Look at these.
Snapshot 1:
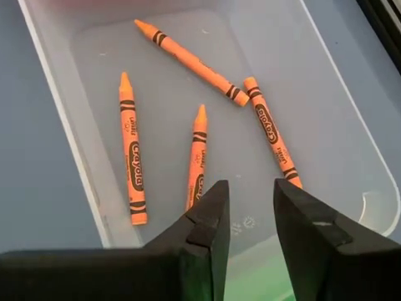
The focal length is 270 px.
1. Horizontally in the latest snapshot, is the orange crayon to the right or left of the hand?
left
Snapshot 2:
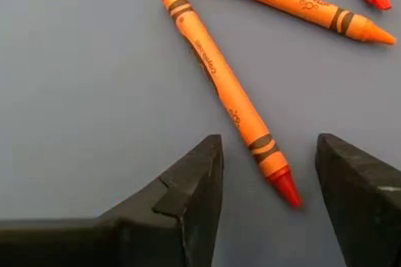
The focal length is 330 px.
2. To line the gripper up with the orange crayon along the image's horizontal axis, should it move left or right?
right
